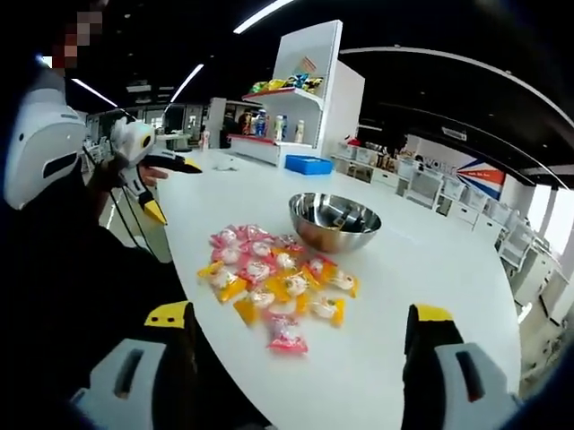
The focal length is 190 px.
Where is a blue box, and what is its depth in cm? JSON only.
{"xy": [309, 165], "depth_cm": 108.1}
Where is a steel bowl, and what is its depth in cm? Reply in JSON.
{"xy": [334, 220], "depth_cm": 43.8}
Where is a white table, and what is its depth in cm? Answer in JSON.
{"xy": [439, 260], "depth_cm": 42.0}
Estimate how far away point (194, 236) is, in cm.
36.8
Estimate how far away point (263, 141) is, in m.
1.180
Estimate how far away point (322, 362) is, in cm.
17.5
